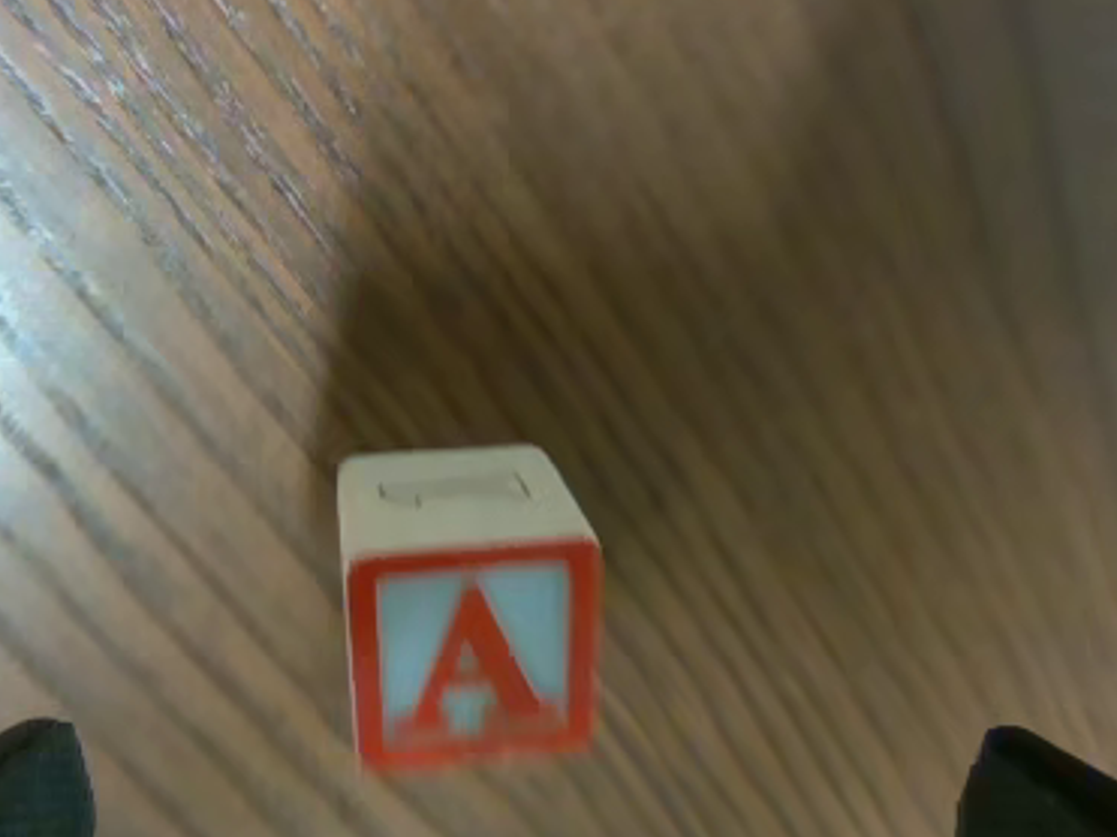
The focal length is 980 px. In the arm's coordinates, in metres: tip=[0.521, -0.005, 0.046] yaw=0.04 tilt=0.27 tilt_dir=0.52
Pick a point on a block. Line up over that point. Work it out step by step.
Block: at (471, 552)
Going straight down, the gripper lands at: (461, 648)
Error right in the image ≈ 0.001 m
Error up in the image ≈ 0.012 m
Image right, in the arm's axes = (cos(yaw), sin(yaw)) = (cos(0.04), sin(0.04)) = (0.999, 0.040)
Image up, in the arm's axes = (-sin(yaw), cos(yaw)) = (-0.040, 0.999)
Move = error right × image right + error up × image up = 0.001 × (0.999, 0.040) + 0.012 × (-0.040, 0.999) = (0.001, 0.012) m
New position = tip + move = (0.521, -0.005) + (0.001, 0.012) = (0.522, 0.007) m
Length of the move = √(0.001² + 0.012²) = 0.012 m
Lined up before moving (within 0.02 m)? 0.012 < 0.02, so yes
